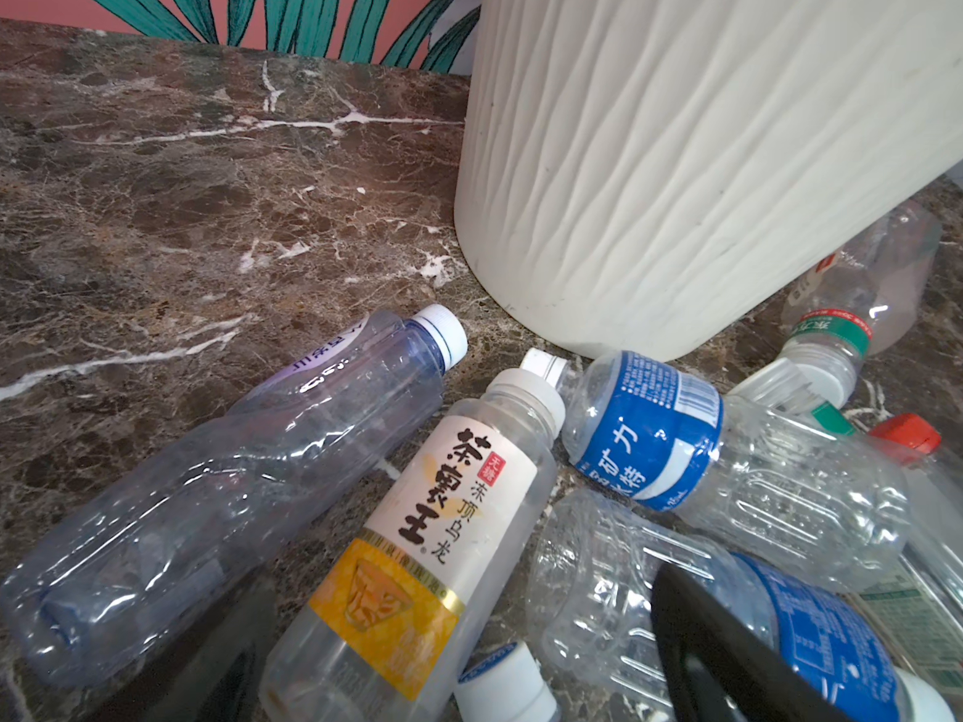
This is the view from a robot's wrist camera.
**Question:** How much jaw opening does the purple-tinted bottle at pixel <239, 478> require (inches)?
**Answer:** 2.2in.

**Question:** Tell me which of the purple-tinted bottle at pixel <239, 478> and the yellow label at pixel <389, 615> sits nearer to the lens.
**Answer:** The yellow label.

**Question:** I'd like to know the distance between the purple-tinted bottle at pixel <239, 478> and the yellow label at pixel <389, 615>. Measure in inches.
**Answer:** 2.7in.

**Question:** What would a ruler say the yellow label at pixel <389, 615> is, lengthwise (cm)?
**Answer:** 4.4cm.

